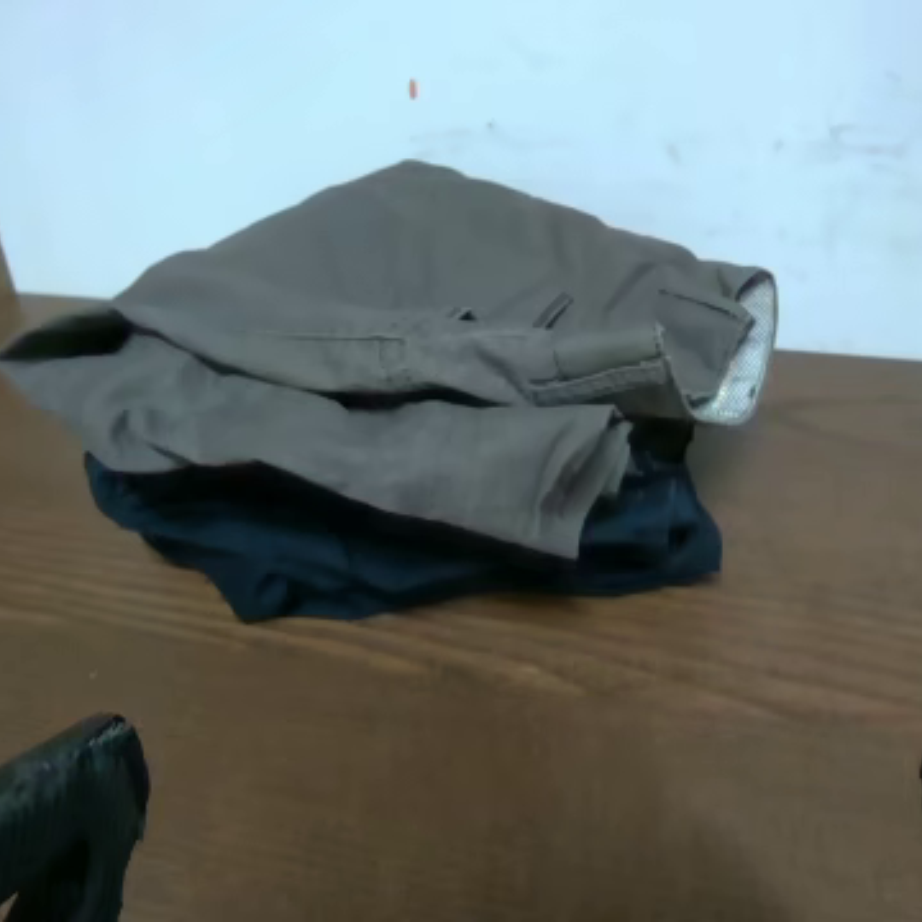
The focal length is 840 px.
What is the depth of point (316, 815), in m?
0.28
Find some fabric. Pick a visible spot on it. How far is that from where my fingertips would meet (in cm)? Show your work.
Where the fingertips would meet: pixel (530, 757), depth ~ 9.5 cm
Fabric: pixel (411, 344), depth ~ 29.0 cm
Forward = object depth - fingertip depth = 29.0 - 9.5 = 19.5 cm
Right of the fingertips ~ -4.3 cm
Down from the fingertips ~ -7.5 cm
Distance = sqrt(forward**2 + right**2 + down**2) = sqrt(19.5**2 + (-4.3)**2 + (-7.5)**2) = 21.3 cm
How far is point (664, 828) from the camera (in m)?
0.28
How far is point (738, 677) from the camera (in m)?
0.33
